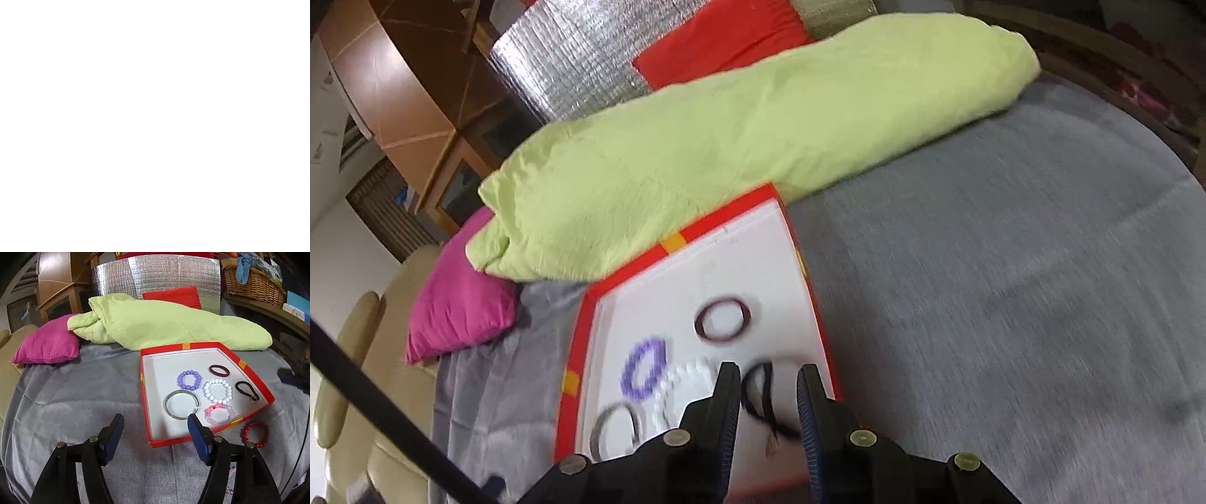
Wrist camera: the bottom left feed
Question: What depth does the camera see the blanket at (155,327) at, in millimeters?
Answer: 343 mm

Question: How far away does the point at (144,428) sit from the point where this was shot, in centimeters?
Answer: 19.1 cm

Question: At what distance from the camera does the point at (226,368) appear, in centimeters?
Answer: 26.2 cm

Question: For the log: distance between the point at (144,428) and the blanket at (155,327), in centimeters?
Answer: 29.7 cm

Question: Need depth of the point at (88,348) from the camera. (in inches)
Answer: 16.4 in

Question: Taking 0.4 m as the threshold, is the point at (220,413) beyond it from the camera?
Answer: no

